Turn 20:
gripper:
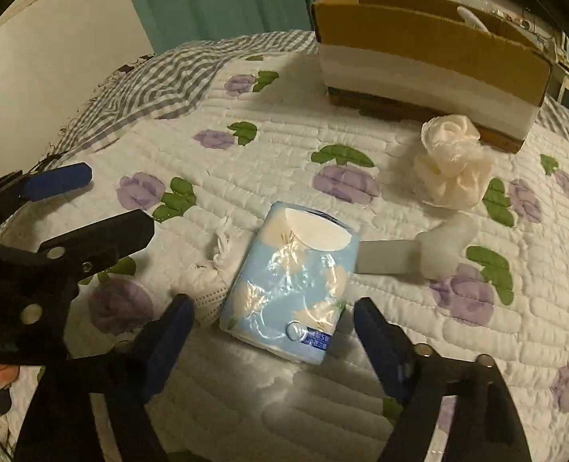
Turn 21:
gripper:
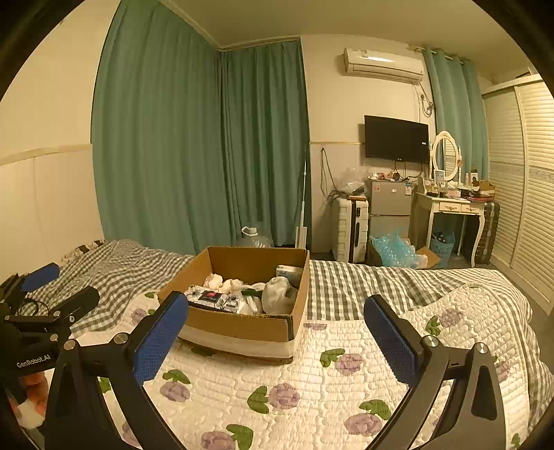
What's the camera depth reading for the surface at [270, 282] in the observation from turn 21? 385 mm
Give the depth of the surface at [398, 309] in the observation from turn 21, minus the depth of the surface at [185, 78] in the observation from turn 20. 75 mm
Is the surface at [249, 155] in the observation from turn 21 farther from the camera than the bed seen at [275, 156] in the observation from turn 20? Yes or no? yes
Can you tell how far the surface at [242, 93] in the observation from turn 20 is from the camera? 267 mm
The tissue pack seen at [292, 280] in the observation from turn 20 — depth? 114 mm
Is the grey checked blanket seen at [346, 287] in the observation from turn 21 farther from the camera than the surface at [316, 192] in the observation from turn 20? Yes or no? yes
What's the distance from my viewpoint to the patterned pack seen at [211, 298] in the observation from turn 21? 315 mm
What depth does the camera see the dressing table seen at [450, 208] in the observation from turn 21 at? 1447 mm
